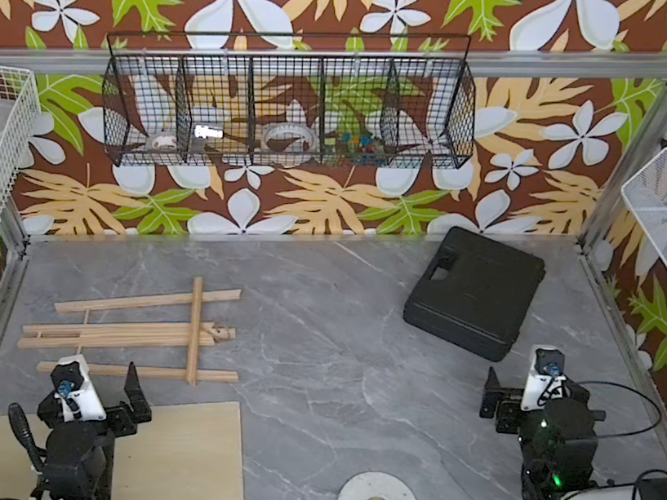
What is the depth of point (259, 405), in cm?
99.6
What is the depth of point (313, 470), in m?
0.924
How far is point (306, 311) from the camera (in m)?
1.116
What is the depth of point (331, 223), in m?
1.247
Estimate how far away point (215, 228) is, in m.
1.259
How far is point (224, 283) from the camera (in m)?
1.161
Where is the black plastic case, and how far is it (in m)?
(473, 280), 1.096 m
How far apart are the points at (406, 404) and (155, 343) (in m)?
0.449
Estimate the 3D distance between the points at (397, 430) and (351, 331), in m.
0.207
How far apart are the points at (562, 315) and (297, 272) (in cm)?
50.8
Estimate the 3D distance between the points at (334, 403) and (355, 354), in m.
0.106
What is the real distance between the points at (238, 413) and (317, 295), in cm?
29.3
